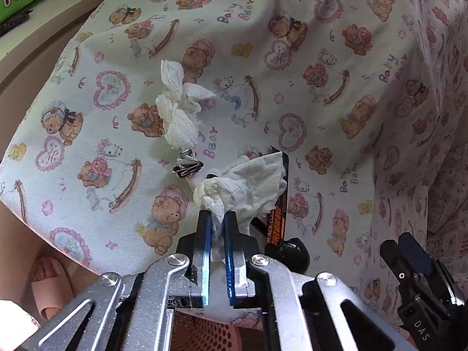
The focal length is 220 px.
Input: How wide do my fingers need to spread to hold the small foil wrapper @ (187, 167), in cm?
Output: approx. 1.7 cm
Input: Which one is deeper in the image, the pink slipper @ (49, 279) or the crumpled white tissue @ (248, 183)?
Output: the pink slipper
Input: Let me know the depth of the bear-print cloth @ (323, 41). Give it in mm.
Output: approx. 161 mm
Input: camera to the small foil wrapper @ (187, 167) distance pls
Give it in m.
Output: approx. 0.150 m
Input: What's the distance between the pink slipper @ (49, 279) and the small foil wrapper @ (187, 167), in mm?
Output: approx. 495 mm
